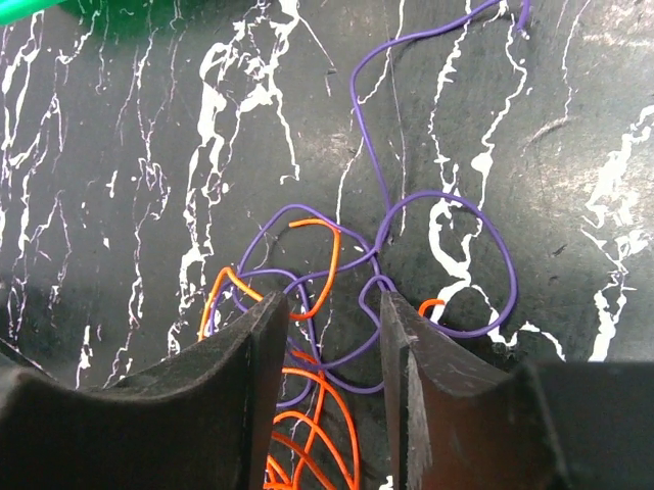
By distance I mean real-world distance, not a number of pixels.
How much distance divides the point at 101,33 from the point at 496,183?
0.862 feet

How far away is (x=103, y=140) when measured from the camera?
276mm

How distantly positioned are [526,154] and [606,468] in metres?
0.135

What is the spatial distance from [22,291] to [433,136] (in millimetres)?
304

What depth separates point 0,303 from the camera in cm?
33.4

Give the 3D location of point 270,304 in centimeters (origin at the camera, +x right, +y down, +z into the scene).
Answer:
(-1.6, 1.7, 12.9)

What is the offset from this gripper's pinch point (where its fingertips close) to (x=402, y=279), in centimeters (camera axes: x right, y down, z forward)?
(2.7, -0.6, 1.8)

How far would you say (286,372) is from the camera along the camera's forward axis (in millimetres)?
178

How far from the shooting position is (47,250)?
0.995ft

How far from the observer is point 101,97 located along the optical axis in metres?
0.279

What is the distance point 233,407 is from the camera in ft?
0.271

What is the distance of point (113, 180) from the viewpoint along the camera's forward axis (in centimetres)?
26.8

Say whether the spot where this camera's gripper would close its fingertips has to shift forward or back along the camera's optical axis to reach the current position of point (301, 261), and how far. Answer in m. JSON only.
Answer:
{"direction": "forward", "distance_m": 0.044}

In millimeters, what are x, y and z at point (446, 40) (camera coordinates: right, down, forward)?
(45, -77, 163)

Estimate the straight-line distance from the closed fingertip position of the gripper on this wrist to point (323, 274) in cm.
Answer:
3.7

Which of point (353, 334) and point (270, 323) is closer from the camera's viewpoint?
point (270, 323)

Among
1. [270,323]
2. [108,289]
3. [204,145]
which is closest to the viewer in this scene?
[270,323]

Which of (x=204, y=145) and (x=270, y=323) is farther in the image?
(x=204, y=145)

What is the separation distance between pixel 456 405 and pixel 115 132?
0.904 feet

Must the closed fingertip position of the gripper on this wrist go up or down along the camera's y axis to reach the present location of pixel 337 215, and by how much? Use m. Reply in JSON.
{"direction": "up", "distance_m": 0.031}

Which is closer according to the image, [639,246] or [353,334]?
[639,246]

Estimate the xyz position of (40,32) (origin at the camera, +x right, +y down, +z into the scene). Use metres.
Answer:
(-0.201, -0.150, 0.323)

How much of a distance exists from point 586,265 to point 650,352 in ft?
0.101

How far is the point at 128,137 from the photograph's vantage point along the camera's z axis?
0.863 ft

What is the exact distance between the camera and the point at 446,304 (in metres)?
0.158

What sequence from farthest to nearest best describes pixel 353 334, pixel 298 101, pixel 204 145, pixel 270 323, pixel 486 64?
pixel 204 145, pixel 298 101, pixel 353 334, pixel 486 64, pixel 270 323

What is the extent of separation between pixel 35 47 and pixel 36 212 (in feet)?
0.390
